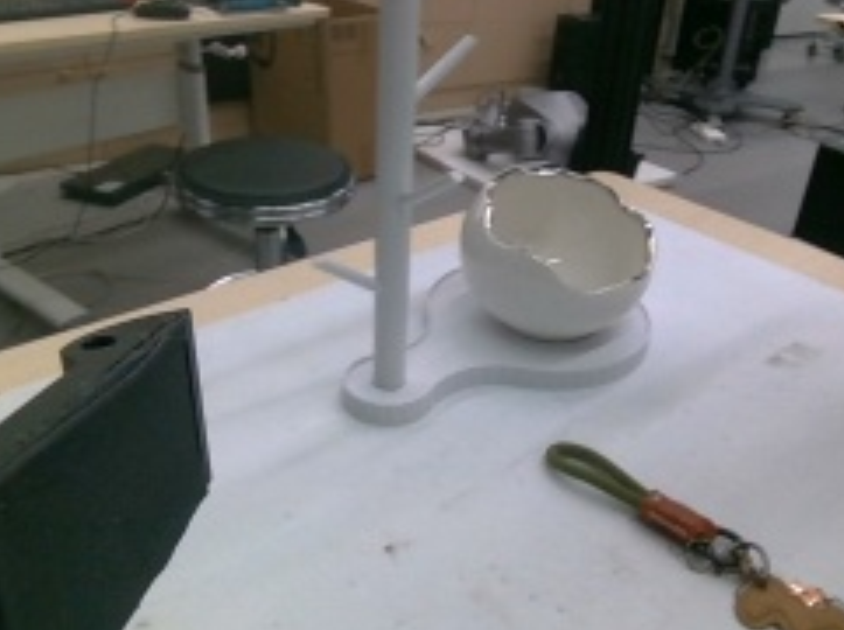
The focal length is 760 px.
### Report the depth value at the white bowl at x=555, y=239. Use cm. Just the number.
56.1

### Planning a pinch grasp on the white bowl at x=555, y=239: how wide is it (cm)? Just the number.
13.3

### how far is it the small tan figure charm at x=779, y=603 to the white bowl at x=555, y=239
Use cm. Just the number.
28.9

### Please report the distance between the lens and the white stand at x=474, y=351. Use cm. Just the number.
51.4

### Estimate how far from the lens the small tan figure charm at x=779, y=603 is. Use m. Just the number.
0.361

